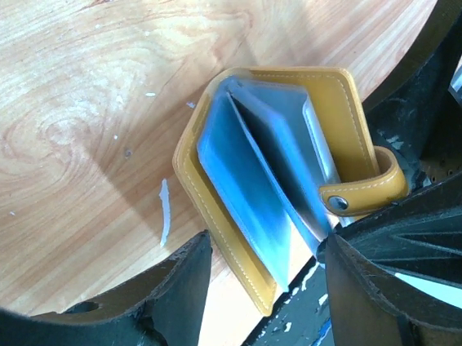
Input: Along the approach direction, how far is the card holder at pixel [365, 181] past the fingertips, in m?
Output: 0.019 m.
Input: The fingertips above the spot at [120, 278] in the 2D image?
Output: Yes.
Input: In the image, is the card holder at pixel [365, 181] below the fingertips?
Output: No.
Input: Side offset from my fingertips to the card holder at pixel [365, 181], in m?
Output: 0.041 m right.
